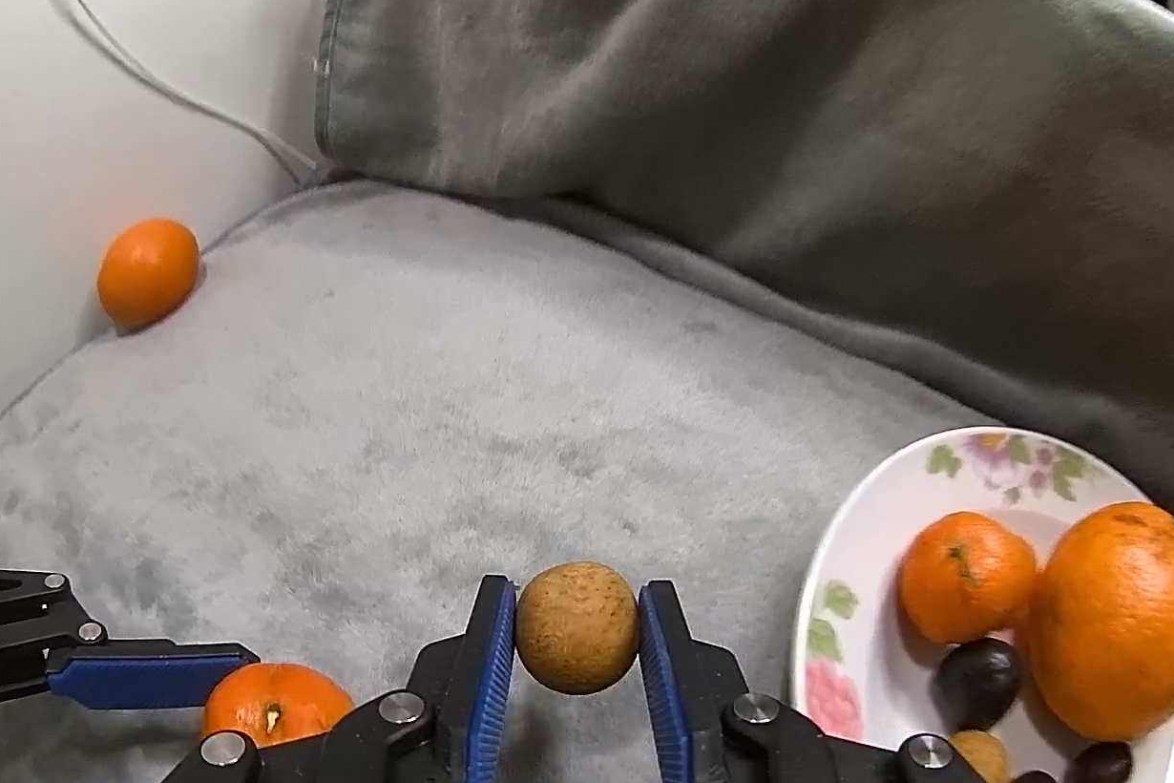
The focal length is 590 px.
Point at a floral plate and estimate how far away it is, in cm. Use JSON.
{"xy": [872, 514], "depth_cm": 15.4}
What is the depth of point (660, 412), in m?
0.221
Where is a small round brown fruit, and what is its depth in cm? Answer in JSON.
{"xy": [578, 628], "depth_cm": 11.0}
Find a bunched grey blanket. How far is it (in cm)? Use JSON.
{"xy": [758, 84], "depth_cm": 19.9}
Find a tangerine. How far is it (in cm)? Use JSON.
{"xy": [968, 576], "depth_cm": 12.3}
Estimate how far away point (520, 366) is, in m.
0.242
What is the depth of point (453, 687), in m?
0.085
